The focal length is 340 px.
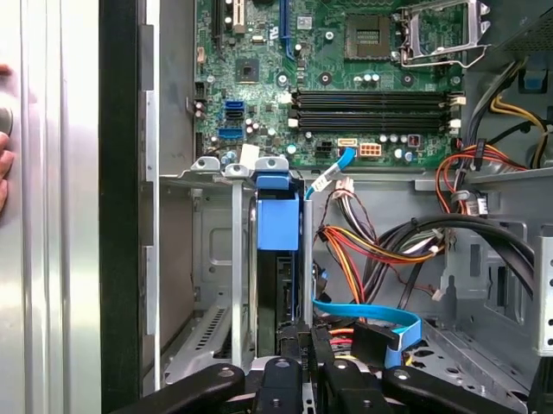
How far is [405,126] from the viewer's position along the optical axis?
30.7 cm

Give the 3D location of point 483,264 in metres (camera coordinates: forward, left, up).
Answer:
(0.272, -0.167, -0.043)

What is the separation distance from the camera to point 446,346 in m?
0.269

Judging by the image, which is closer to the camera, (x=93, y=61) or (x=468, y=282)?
(x=468, y=282)

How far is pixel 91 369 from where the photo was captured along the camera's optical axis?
1.130 feet

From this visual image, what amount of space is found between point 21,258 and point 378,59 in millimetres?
400

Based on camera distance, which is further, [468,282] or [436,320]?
[436,320]

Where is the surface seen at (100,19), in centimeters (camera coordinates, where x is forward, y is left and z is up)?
(16.1, 8.4, 9.1)

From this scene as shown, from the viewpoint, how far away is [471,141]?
11.91 inches

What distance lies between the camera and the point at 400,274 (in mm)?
329

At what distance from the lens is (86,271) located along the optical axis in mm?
342

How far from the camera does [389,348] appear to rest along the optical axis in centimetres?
12.9

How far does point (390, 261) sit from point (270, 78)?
19.3 cm

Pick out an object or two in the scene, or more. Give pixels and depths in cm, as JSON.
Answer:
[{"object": "green motherboard", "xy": [346, 78], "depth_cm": 31.3}]

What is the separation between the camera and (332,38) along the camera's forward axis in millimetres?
311

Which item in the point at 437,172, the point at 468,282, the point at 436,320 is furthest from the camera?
the point at 436,320

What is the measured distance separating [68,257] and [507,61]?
45.4cm

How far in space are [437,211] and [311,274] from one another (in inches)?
7.63
